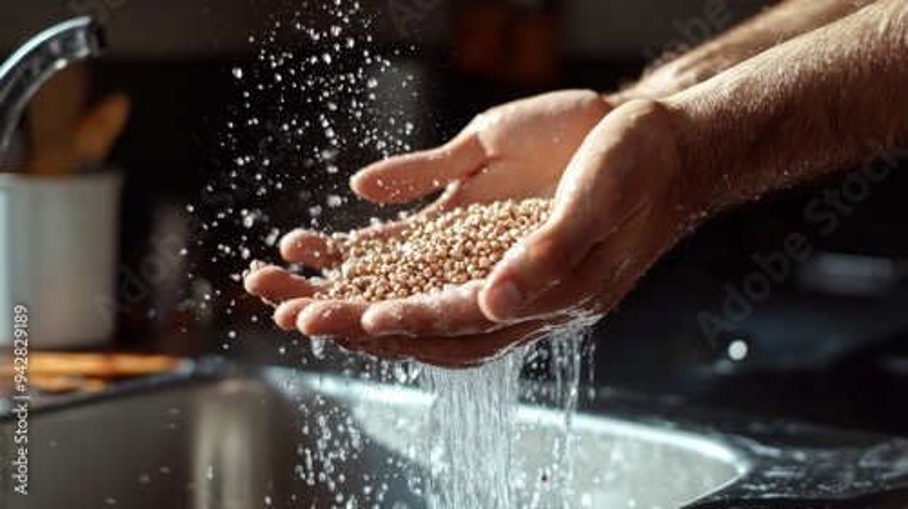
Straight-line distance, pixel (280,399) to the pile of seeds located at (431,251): twenty-two centimetres.
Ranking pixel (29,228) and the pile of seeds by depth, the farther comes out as pixel (29,228).
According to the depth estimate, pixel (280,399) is one hundred three centimetres from the camera.
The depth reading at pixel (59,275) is one hundred sixteen centimetres.
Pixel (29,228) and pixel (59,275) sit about three centimetres from each other.
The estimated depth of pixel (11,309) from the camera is one hundred thirteen centimetres.
